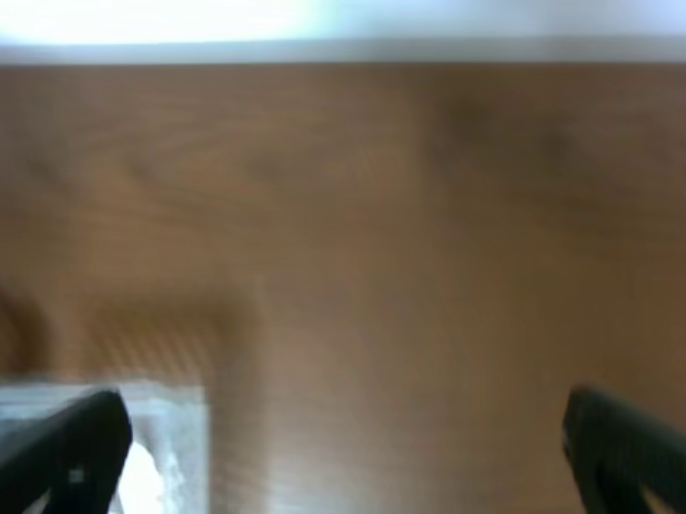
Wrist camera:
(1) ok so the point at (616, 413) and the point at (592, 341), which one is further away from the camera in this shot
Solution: The point at (592, 341)
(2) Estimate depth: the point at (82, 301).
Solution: About 37.3 cm
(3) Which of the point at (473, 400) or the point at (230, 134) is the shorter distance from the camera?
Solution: The point at (473, 400)
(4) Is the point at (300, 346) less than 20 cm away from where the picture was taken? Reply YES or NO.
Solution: NO
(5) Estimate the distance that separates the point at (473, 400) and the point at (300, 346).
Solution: About 13.3 cm
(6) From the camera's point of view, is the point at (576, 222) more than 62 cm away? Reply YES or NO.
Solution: NO
